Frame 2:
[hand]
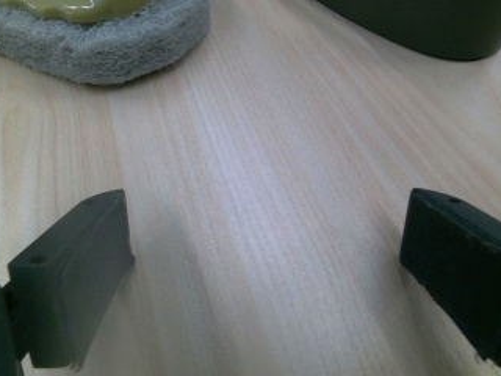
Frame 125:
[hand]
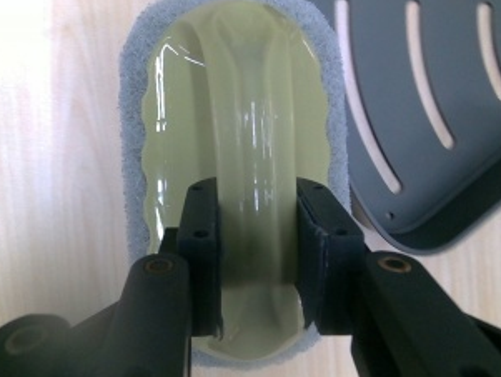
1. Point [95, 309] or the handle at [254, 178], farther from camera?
point [95, 309]
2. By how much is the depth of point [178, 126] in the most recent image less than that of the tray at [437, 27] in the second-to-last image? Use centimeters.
2.7
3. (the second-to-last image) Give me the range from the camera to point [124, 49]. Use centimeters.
12.0
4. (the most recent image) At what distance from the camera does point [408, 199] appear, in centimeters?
22.7
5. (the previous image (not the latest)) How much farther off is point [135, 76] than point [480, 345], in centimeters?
6.3
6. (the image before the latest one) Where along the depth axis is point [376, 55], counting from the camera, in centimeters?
14.7
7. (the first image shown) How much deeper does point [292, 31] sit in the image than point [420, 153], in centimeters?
3.0
